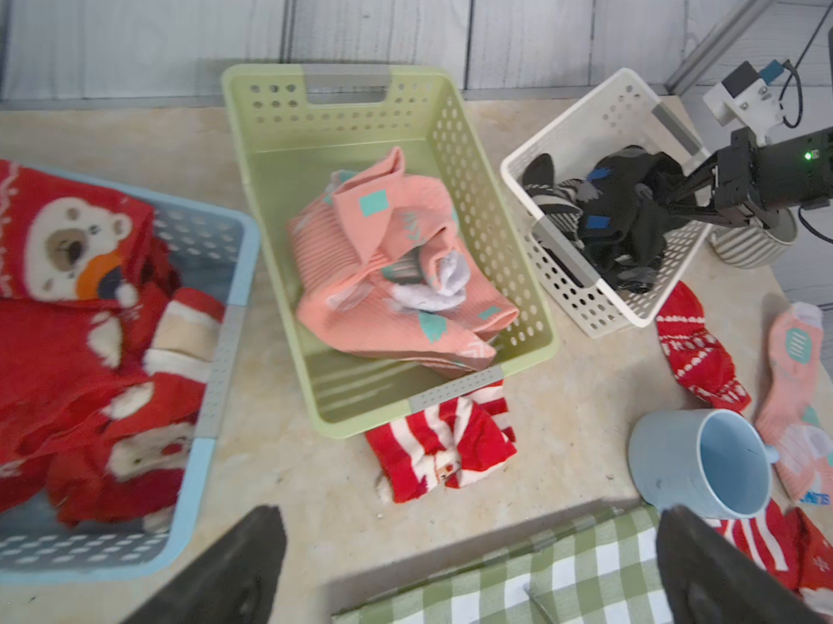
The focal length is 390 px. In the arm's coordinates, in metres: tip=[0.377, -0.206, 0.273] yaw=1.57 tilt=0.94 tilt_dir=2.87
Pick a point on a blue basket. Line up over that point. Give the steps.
Blue basket: at (227, 352)
Spot straight below the gripper: (349, 494)
Offset right in the image ≈ -0.093 m
Offset up in the image ≈ 0.078 m
Image right, in the arm's axes = (cos(yaw), sin(yaw)) = (cos(1.57), sin(1.57)) = (0.001, 1.000)
Image up, in the arm's axes = (-sin(yaw), cos(yaw)) = (-1.000, 0.001)
Move = offset right × image right + offset up × image up = -0.093 × (0.001, 1.000) + 0.078 × (-1.000, 0.001) = (-0.078, -0.093) m
New position = tip + move = (0.377, -0.206) + (-0.078, -0.093) = (0.299, -0.299) m
Length of the move = √((-0.078)² + (-0.093)²) = 0.121 m
Lined up before moving (within 0.02 m)? 0.121 ≥ 0.02, so no
